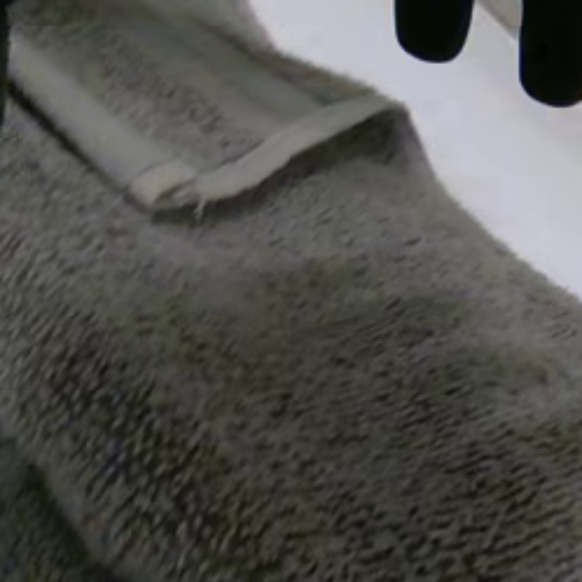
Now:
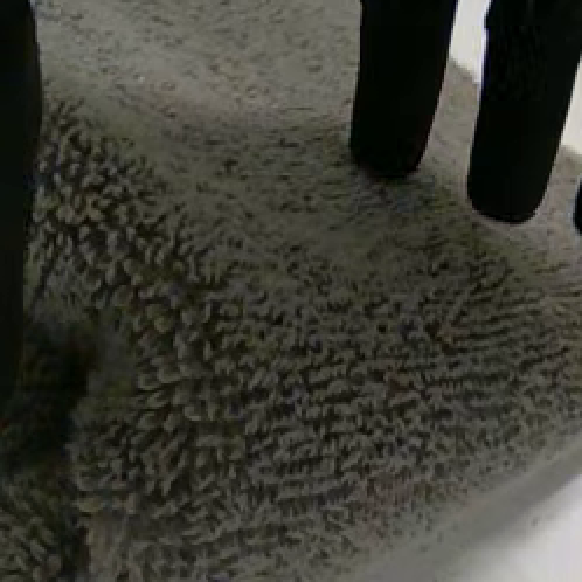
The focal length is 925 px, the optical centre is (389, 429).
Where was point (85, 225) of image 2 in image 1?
[158, 513]
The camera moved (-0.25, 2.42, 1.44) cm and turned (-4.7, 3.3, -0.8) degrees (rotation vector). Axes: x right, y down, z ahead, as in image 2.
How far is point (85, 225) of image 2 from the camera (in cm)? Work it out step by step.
Same point in image 1: (158, 513)
Lens distortion: small
Without the rotation = (158, 513) rotated by (4.7, -3.3, 0.8) degrees = (101, 434)
Disparity in y = 434 - 225 = 209 px
Pixels from centre = 434 - 429 = 5 px
Depth = (focal length × move down - pixels from centre × move ahead) / disparity = (925 × 2.42 - 5 × 1.44) / 209 = (2238.5 - 7.2) / 209 = 2231.3 / 209 = 10.7 cm
